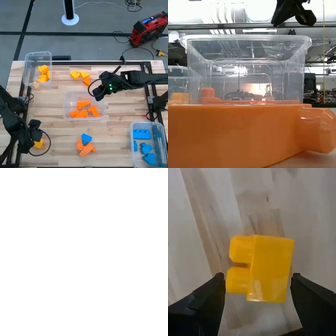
line length the yellow block at pixel (x=260, y=268) to the spot at pixel (x=233, y=258): 1.1 inches
measured distance the spot at pixel (x=223, y=299) to the spot at pixel (x=235, y=267): 2.1 inches
3D distance between the spot at pixel (x=179, y=231) and the spot at pixel (x=214, y=289): 3.9 inches
the yellow block at pixel (x=260, y=268) distance from viewpoint: 5.4 inches
viewer distance to the spot at pixel (x=223, y=299): 3.7 inches
